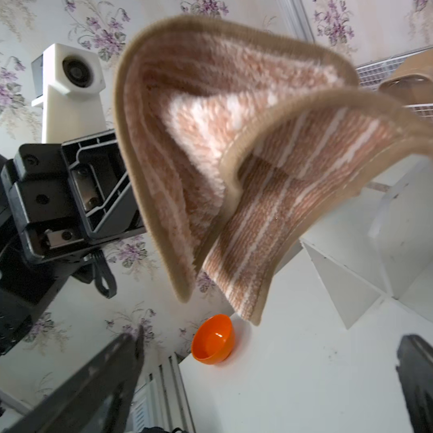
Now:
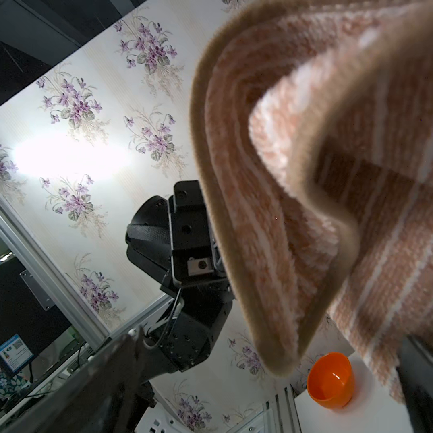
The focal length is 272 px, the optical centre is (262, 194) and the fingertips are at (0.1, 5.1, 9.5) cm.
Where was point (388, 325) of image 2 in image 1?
[246, 262]
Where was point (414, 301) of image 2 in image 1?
[263, 243]
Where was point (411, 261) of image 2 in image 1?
[264, 216]
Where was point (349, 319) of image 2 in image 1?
[219, 263]
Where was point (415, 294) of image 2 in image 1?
[265, 238]
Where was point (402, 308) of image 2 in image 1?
[256, 249]
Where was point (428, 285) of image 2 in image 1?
[273, 232]
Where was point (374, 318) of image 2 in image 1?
[237, 258]
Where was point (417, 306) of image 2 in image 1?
[265, 246]
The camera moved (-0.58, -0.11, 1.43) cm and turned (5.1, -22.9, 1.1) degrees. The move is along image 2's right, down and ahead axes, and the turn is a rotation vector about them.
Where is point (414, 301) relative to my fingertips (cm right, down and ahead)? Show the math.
In image 1: (263, 243)
Lens distortion: small
Without the rotation = (263, 243) rotated by (-5.1, 22.9, -1.1) degrees = (381, 273)
Shift in x = 381 - 414 = -33 px
Pixels from centre = 381 - 262 = 119 px
Depth = (focal length * move right - pixels from centre * move ahead) / shift = (272 * (-0.58) - 119 * 1.43) / (-33) = (-157.76 - 170.17) / (-33) = -327.93 / (-33) = 9.9 cm
Right of the camera: about 5.6 cm
Down from the camera: about 3.7 cm
Offset = (right, down, depth) - fingertips = (5.6, 3.7, 9.9) - (0.1, 5.1, 9.5) = (5.5, -1.4, 0.4) cm
Between the fingers? no
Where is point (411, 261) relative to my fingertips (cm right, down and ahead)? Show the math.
In image 1: (264, 216)
Lens distortion: small
Without the rotation = (264, 216) rotated by (-5.1, 22.9, -1.1) degrees = (381, 243)
Shift in x = 381 - 411 = -30 px
Pixels from centre = 381 - 262 = 119 px
Depth = (focal length * move right - pixels from centre * move ahead) / shift = (272 * (-0.58) - 119 * 1.43) / (-30) = (-157.76 - 170.17) / (-30) = -327.93 / (-30) = 10.9 cm
Right of the camera: about 6.0 cm
Down from the camera: about 2.5 cm
Offset = (right, down, depth) - fingertips = (6.0, 2.5, 10.9) - (0.1, 5.1, 9.5) = (5.9, -2.6, 1.4) cm
Between the fingers? no
